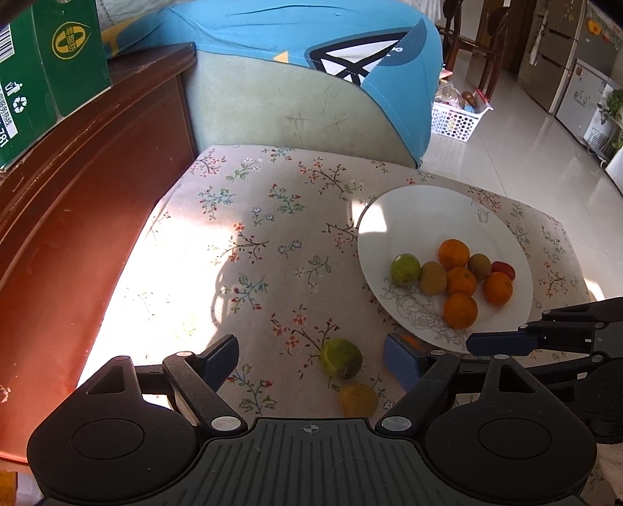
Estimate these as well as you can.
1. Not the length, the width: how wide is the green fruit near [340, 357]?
1.3 in, roughly.
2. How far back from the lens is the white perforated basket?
Roughly 40.3 in from the viewpoint.
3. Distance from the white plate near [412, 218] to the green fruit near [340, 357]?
It's about 7.1 in.
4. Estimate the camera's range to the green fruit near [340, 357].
Its depth is about 7.9 in.
